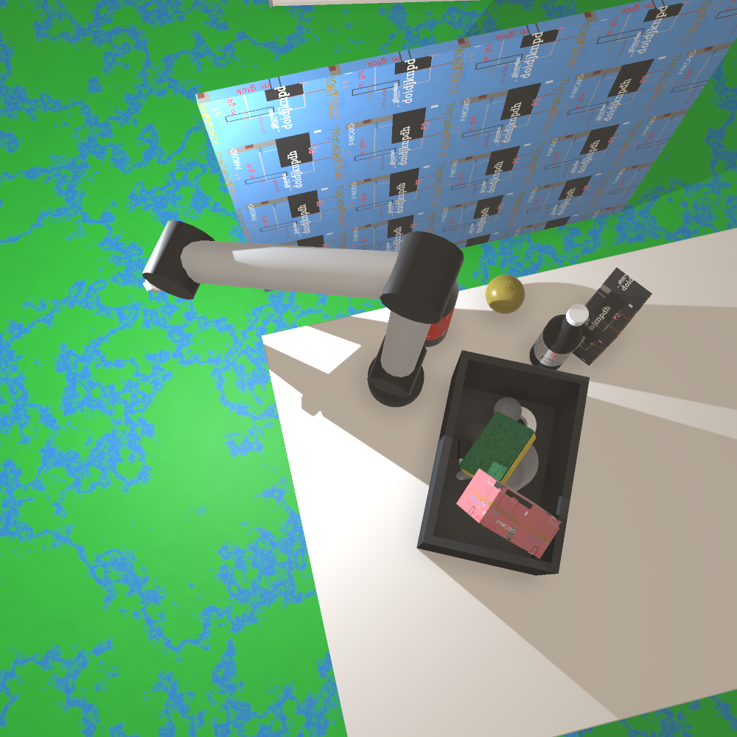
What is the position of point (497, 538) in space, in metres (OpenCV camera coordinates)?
(0.215, 0.282, 1.341)

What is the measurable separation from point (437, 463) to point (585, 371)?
351 mm

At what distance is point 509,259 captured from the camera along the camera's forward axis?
219.5cm

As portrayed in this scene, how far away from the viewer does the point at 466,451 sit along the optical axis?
52.64 inches

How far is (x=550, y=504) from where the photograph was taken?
4.144 ft

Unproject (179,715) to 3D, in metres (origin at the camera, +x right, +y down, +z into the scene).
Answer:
(-0.444, 0.814, 1.895)

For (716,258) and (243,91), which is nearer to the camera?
(243,91)

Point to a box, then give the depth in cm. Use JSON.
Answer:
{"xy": [508, 514], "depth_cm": 112.9}

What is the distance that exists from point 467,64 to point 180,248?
2.149ft

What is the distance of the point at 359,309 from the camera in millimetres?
2159

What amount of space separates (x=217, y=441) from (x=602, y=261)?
1078 mm

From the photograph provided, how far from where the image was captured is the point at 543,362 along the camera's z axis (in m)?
1.373

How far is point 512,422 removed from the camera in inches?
48.96

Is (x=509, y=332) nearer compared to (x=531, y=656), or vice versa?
(x=531, y=656)

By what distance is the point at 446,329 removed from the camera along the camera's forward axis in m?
1.375

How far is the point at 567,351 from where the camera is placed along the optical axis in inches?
51.12

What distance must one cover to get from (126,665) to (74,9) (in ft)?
6.138

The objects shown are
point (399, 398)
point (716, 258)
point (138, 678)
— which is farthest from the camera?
point (138, 678)

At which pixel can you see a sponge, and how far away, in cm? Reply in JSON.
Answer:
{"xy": [498, 448], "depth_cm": 123.0}
